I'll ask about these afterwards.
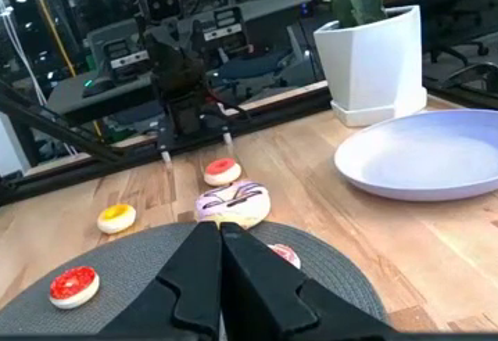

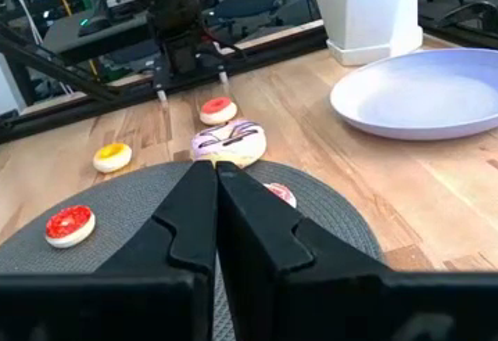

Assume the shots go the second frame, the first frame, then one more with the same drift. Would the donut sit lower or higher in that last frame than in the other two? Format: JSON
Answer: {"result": "lower"}
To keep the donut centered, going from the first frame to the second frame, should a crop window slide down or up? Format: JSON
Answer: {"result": "up"}
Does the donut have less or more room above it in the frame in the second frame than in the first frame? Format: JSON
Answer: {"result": "less"}
